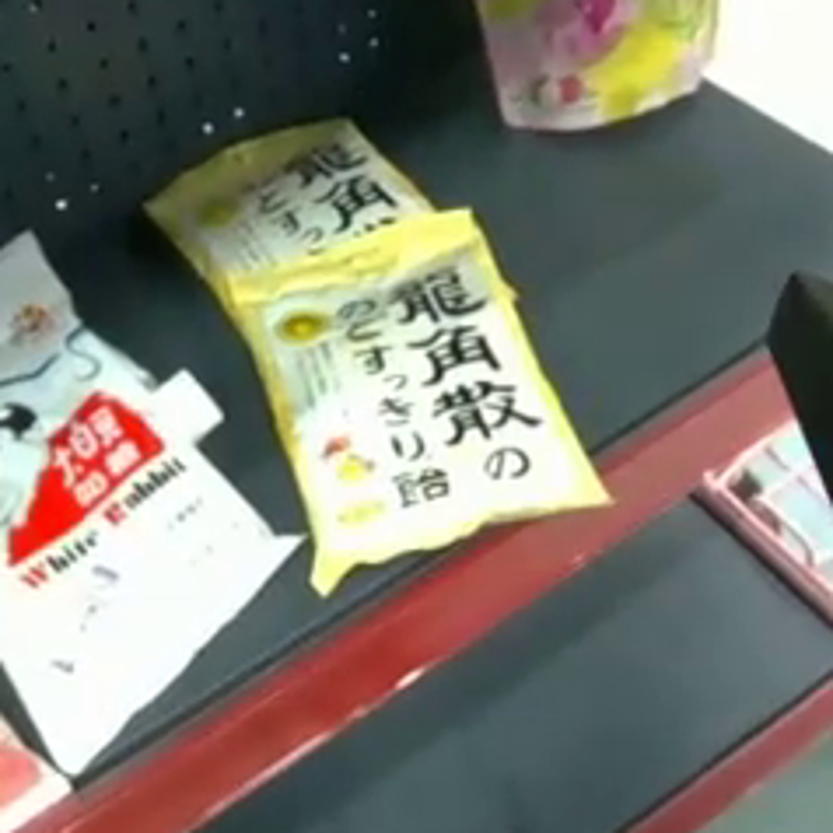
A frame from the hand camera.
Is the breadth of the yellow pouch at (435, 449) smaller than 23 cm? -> yes
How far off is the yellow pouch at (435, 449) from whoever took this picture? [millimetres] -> 518 mm
